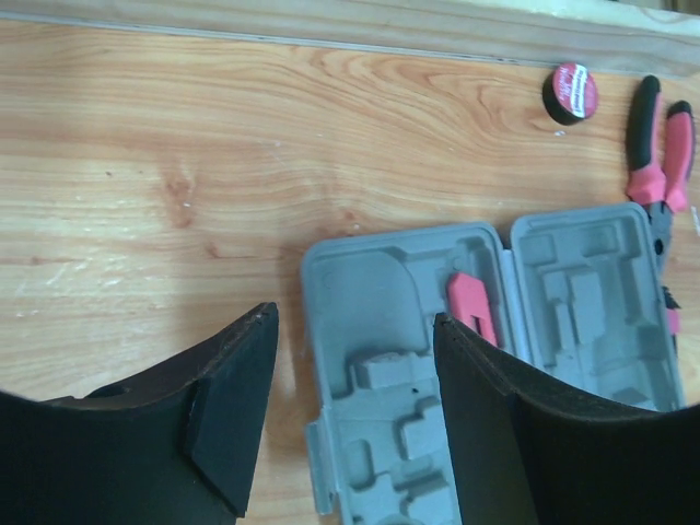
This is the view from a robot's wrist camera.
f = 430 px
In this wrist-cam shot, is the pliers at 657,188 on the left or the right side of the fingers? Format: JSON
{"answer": "right"}
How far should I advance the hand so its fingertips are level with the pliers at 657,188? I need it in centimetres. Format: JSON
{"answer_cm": 16.8}
